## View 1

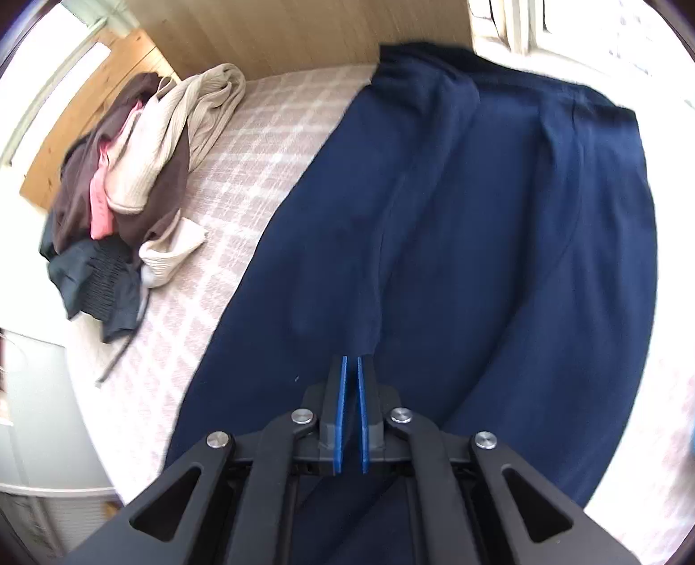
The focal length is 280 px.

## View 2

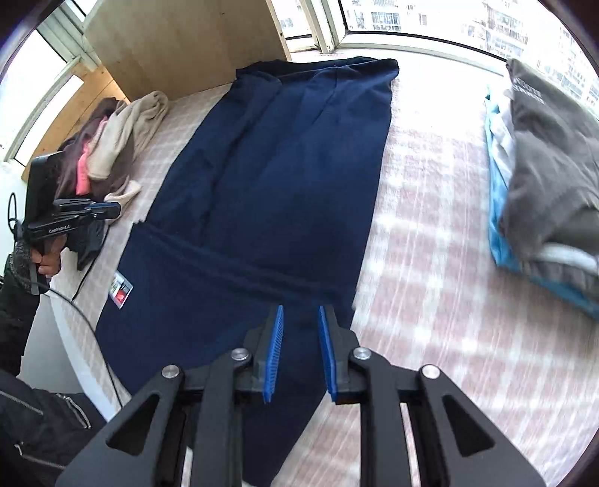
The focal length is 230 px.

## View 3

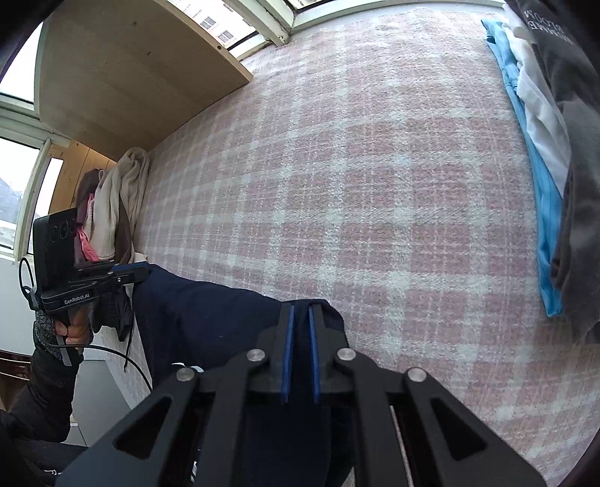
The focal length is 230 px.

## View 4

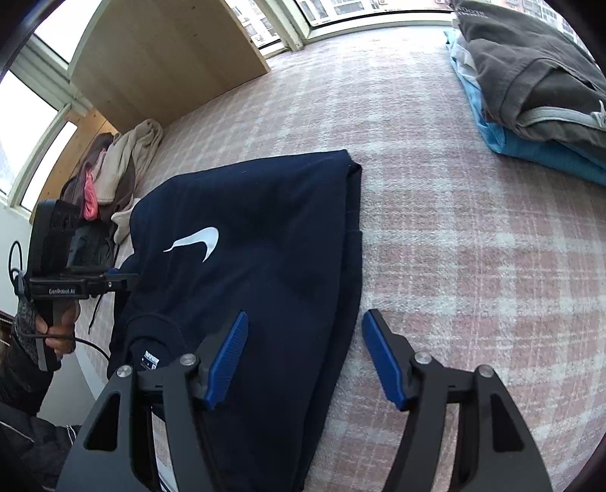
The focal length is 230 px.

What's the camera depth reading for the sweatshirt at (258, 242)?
In camera coordinates, the sweatshirt at (258, 242) has a depth of 0.170 m.
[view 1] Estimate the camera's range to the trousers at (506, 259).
The trousers at (506, 259) appears at a camera distance of 0.151 m.
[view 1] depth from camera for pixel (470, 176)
Pixel (470, 176) lies at roughly 0.176 m from the camera.
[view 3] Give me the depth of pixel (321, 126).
From where the picture was taken, pixel (321, 126) is about 0.185 m away.
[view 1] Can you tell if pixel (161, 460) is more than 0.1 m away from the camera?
yes
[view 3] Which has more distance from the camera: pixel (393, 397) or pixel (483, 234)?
Out of pixel (483, 234) and pixel (393, 397), the one further from the camera is pixel (483, 234).
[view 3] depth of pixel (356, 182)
The range from the camera to pixel (356, 182) is 0.159 m.
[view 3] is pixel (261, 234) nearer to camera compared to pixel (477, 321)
no
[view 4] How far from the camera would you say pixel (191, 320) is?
From where the picture was taken, pixel (191, 320) is about 0.169 m away.
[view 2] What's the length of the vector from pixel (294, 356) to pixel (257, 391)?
Pixel (294, 356) and pixel (257, 391) sit about 0.098 m from each other.
